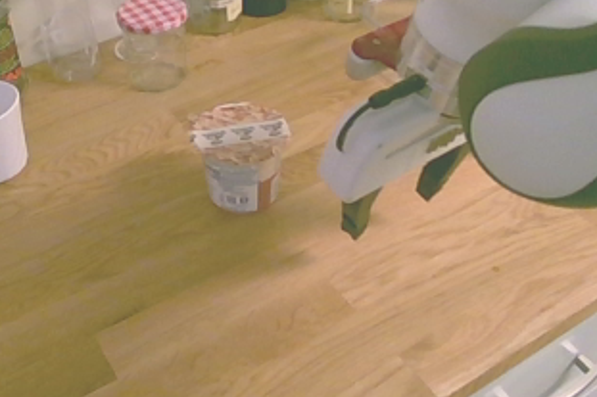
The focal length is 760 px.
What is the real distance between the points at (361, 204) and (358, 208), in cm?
1.1
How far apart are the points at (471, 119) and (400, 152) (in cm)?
15.0
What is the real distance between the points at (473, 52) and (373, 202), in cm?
17.1
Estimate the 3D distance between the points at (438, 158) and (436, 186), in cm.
3.1
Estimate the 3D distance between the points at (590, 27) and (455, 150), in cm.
29.0
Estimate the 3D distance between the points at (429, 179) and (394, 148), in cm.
15.4
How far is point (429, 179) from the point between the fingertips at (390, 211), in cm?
4.5
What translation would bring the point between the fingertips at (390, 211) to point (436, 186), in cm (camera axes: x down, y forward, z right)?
-2.3, -0.5, 4.0
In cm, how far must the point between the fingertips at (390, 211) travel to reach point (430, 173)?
4.9
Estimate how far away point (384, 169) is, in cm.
55.4
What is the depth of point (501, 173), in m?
0.396
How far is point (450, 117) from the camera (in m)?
0.539
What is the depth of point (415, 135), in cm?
54.8
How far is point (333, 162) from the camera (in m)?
0.544
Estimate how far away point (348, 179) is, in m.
0.536
